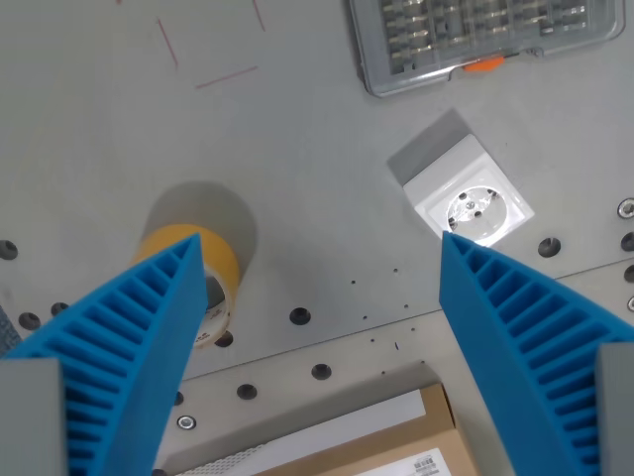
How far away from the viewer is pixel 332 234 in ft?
1.563

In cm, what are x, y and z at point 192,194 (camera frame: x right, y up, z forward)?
(-9.8, 3.8, 45.8)

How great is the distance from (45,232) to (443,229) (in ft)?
0.995

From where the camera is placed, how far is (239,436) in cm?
56.5

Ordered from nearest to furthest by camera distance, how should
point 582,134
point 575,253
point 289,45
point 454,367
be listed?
point 289,45 < point 582,134 < point 575,253 < point 454,367

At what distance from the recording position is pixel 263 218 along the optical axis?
469 mm

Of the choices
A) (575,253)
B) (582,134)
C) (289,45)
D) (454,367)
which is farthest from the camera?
(454,367)

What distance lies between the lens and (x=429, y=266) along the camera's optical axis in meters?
0.491

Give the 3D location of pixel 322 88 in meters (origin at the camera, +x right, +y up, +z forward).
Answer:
(0.002, 0.111, 0.426)

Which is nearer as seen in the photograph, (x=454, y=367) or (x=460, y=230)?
(x=460, y=230)

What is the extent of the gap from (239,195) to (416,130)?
0.142 m

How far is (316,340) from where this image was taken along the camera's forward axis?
520 millimetres

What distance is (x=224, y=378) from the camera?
535 millimetres

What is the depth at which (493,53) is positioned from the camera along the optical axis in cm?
40.2

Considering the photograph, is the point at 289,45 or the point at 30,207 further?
the point at 30,207

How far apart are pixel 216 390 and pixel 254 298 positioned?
0.102 meters

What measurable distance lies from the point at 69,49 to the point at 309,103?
167 mm

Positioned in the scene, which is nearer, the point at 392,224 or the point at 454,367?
the point at 392,224

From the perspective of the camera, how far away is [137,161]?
1.462 ft

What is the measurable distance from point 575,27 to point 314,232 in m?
0.232

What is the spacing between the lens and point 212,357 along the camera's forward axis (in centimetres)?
52.5

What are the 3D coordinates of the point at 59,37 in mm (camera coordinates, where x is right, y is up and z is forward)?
(-175, 139, 407)

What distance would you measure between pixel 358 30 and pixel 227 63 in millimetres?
93
